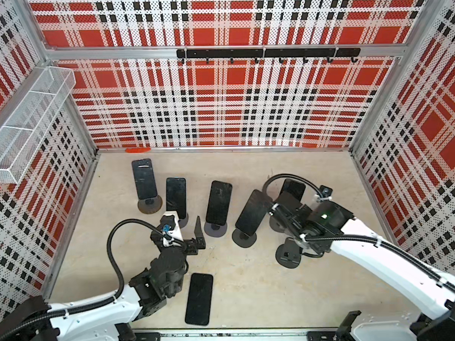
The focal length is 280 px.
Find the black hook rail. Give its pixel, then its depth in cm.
(255, 53), 89.6 cm
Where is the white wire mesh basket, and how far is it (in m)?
(6, 160), 0.694 m
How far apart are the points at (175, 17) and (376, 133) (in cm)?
88.3
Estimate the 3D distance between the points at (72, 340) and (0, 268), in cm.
41.0
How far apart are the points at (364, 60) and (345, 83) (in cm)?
9.7
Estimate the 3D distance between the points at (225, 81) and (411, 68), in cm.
62.6
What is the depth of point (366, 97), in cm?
107.1
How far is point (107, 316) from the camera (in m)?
0.518
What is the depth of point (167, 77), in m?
1.012
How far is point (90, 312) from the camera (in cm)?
49.7
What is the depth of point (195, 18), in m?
0.844
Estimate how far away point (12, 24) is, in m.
0.793
